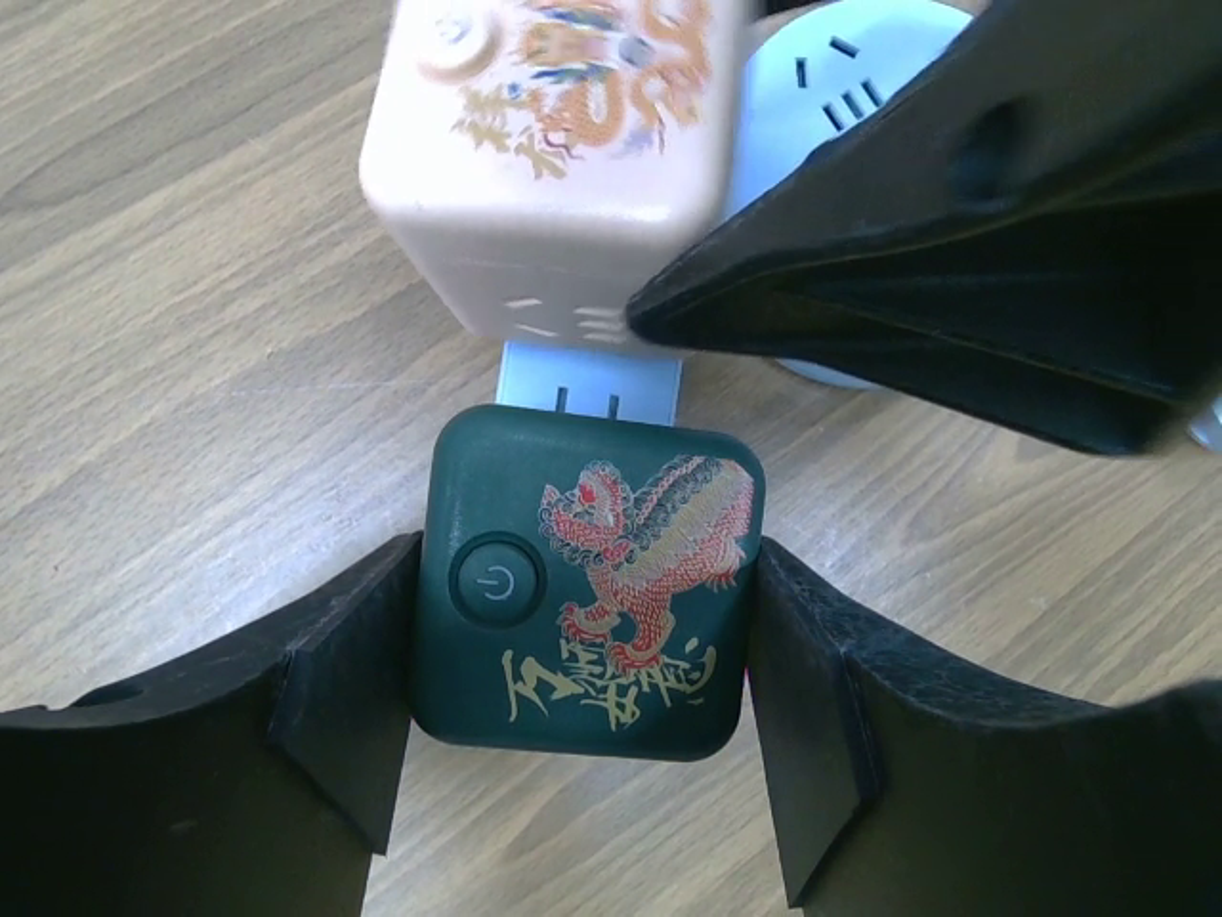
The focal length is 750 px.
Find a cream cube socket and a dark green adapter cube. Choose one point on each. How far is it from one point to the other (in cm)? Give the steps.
Cream cube socket: at (548, 148), depth ≈ 11.0 cm
Dark green adapter cube: at (592, 545), depth ≈ 12.1 cm
Gap across the image ≈ 6.0 cm
Depth gap = 12.1 - 11.0 = 1.1 cm
Distance = √(gap across the image² + depth gap²) = √(6.0² + 1.1²) = 6.1 cm
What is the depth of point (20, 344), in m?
0.190
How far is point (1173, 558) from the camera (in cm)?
23.4
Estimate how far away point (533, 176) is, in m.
0.109
